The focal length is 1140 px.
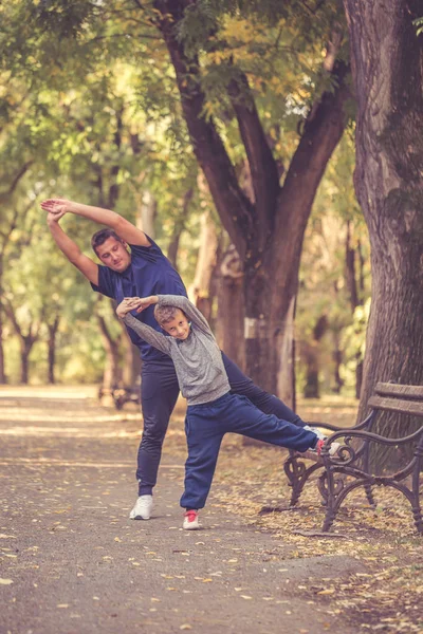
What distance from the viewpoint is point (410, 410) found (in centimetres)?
792

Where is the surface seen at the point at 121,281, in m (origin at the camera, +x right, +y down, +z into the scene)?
(-0.67, -0.26, 8.37)

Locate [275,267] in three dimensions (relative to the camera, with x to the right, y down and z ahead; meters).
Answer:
(0.84, -0.65, 14.98)

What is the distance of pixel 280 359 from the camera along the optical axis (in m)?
15.3

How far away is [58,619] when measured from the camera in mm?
5098

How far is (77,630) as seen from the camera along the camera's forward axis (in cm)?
491

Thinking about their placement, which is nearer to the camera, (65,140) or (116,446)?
(116,446)

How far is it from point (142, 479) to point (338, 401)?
27.5m

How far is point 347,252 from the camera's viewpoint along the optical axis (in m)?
31.0

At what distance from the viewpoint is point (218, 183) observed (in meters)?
14.9

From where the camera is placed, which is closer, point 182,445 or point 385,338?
point 385,338

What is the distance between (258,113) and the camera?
16.6 meters

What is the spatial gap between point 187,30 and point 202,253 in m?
10.3

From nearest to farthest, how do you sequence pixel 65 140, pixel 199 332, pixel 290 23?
pixel 199 332 → pixel 290 23 → pixel 65 140

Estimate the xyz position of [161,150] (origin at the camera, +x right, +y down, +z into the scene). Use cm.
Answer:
(-96, -319, 2173)

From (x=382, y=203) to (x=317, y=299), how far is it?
24.2m

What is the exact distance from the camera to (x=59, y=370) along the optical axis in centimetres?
7056

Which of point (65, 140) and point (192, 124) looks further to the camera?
point (65, 140)

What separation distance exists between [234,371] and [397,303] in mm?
2760

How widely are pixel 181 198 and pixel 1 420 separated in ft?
19.9

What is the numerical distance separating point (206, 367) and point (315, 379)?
29.3 meters

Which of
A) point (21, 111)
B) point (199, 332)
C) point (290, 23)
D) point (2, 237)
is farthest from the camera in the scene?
point (2, 237)

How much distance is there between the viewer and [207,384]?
7.78 meters
